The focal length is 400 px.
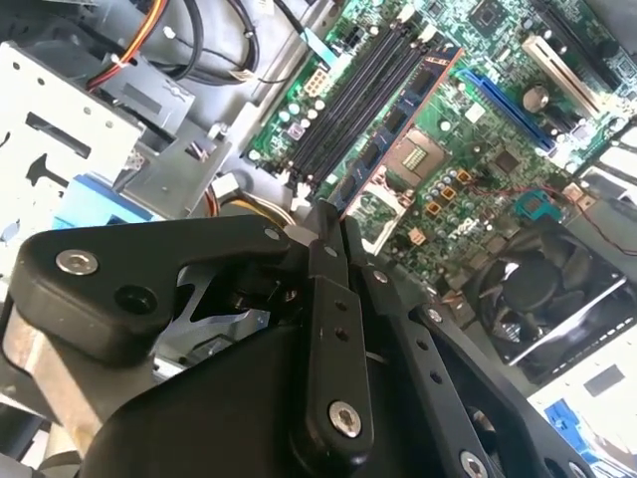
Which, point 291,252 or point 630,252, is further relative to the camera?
point 630,252

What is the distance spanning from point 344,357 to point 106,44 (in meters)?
0.279

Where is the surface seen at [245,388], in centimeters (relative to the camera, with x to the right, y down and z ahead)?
(-1.3, 2.6, 6.8)

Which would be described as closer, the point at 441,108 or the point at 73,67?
the point at 73,67

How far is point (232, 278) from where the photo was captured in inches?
4.06

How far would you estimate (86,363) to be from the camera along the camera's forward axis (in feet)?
0.212

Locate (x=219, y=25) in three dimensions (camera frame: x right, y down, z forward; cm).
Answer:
(-7.6, -16.4, 30.1)

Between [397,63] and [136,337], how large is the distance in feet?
0.952

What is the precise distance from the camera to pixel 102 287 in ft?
0.221

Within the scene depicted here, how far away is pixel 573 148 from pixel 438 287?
0.172m

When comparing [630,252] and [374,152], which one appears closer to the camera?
[374,152]

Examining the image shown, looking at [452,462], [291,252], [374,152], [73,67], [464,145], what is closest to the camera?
[452,462]

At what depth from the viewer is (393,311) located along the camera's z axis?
104 millimetres

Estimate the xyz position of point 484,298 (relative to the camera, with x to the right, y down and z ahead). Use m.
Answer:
(0.134, 0.048, 0.316)

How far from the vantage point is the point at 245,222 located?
0.109m

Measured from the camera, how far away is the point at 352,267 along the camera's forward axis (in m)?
0.122

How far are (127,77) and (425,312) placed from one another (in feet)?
0.830

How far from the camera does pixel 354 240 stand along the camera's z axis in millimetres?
140

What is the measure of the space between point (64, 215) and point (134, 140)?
2.03 inches

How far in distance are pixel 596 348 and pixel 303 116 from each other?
0.847 feet

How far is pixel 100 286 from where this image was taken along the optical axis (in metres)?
0.067

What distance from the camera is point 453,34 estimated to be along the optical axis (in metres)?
0.293

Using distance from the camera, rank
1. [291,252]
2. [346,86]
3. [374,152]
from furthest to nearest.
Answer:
[346,86] > [374,152] > [291,252]
